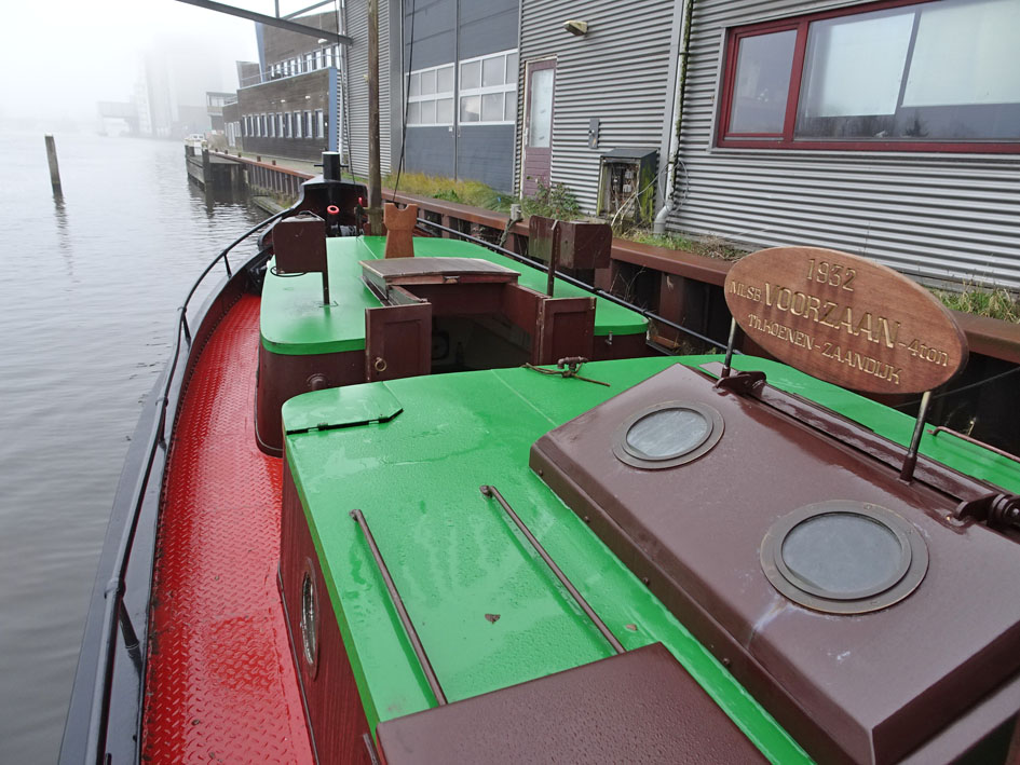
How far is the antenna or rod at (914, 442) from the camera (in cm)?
147.3
